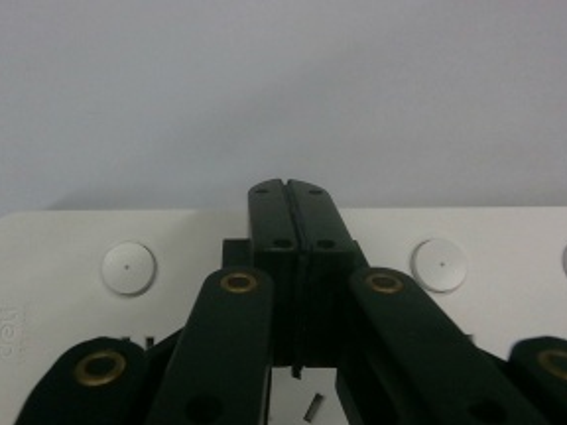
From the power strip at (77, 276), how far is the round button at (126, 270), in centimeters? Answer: 1.4 cm
